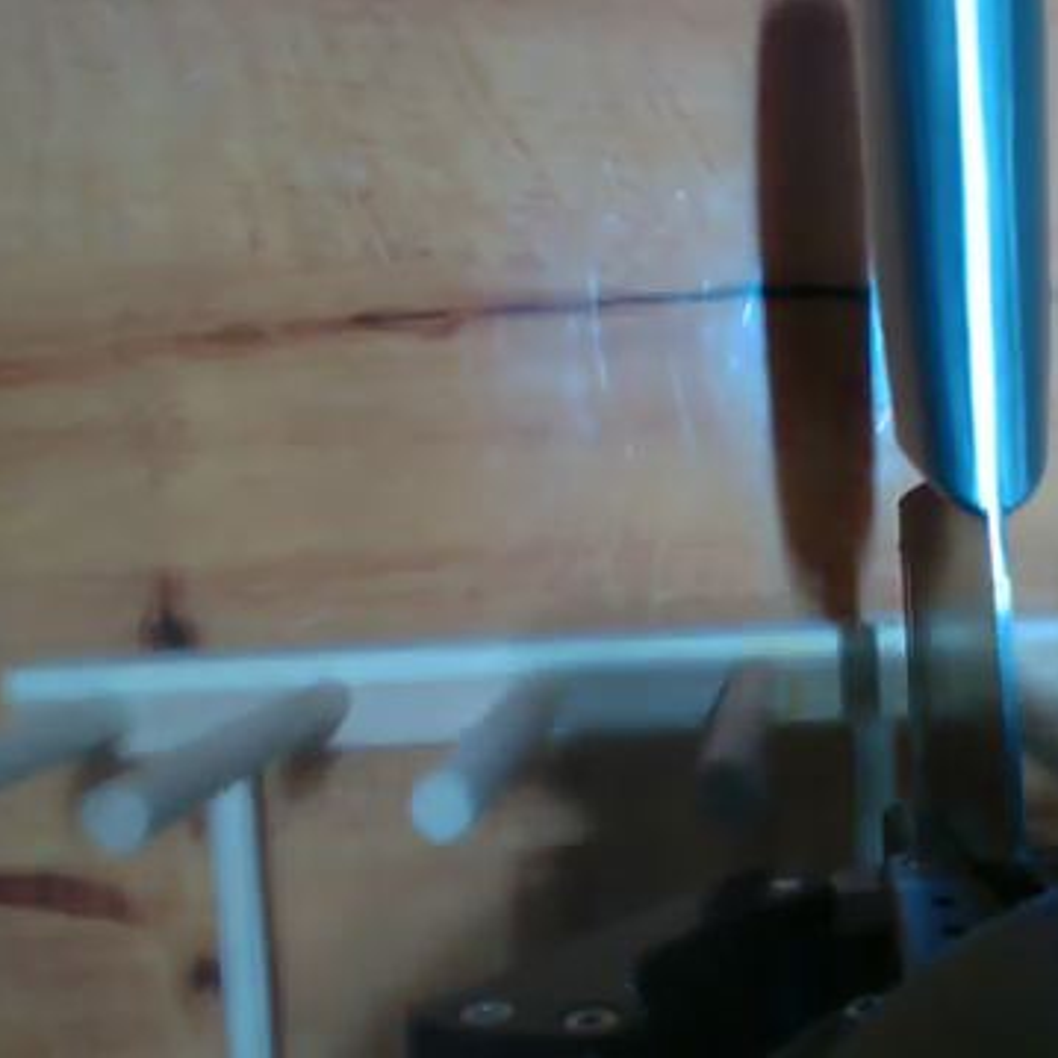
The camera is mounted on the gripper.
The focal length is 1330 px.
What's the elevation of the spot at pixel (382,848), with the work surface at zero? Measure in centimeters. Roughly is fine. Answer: 0 centimeters
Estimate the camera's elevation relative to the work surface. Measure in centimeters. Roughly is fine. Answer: 29 centimeters
